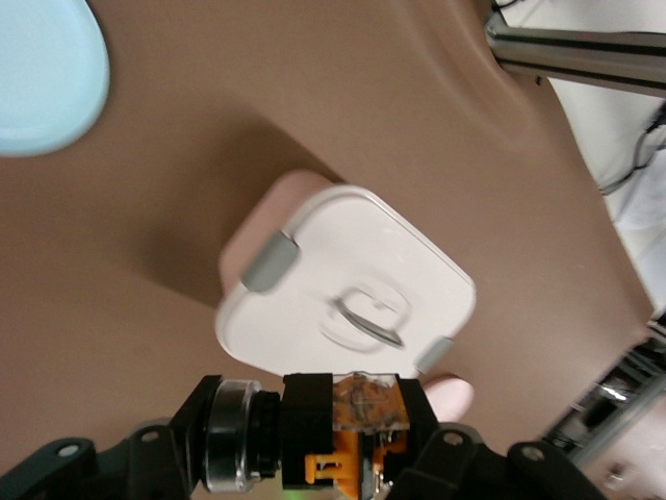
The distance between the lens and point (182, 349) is 59.8 centimetres.
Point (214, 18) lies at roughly 41.5 centimetres from the camera.
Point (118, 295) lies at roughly 51.6 centimetres from the camera.
